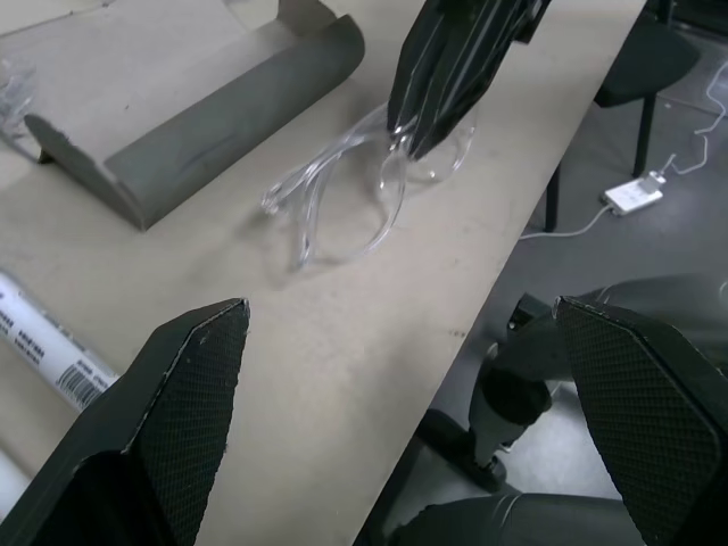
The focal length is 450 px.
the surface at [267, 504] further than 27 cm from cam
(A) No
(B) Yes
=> (A)
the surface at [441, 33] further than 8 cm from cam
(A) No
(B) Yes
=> (B)
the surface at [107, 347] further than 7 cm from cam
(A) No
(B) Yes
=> (B)
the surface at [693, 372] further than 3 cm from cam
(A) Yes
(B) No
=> (A)
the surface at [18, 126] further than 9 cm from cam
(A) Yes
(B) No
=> (A)
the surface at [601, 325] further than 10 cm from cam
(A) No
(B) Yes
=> (A)
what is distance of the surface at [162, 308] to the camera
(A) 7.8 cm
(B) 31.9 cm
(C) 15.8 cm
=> (C)
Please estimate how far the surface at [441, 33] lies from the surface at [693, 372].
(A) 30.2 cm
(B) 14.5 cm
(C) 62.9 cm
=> (B)
